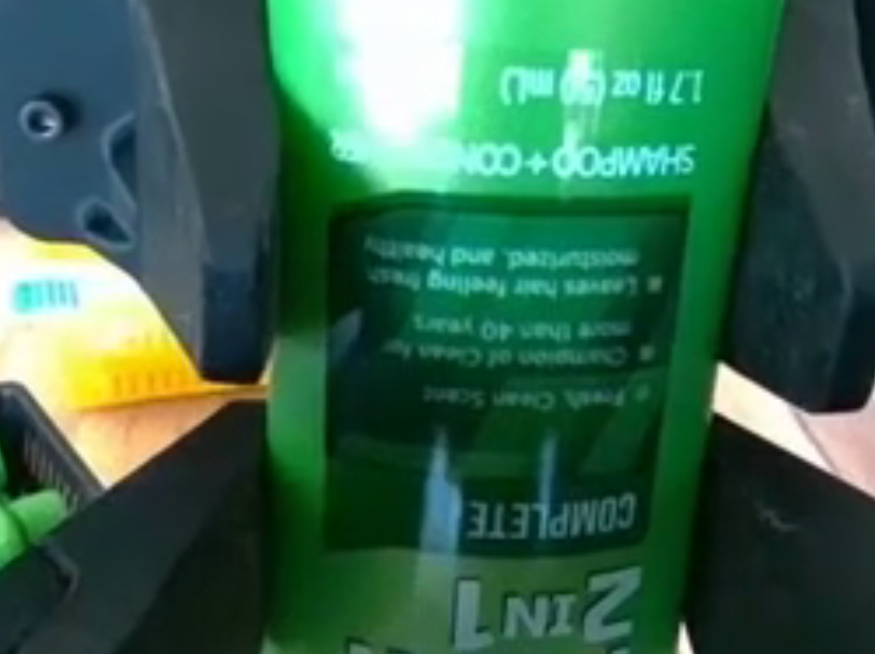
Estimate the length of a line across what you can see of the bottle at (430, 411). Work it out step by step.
Actual size: about 3.3 cm
Endpoints: (266, 408), (703, 417)
Apparent size = sqrt((703 - 266)^2 + (417 - 408)^2) = 437 px
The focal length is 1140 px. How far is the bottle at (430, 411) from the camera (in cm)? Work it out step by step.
Distance from the camera = focal length * actual size / apparent size = 1140 * 3.3 / 437 = 8.6 cm
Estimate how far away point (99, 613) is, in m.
0.07
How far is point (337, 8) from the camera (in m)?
0.08
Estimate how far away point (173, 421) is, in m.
0.49
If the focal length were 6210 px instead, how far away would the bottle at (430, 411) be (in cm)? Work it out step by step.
Distance from the camera = focal length * actual size / apparent size = 6210 * 3.3 / 437 = 46.9 cm
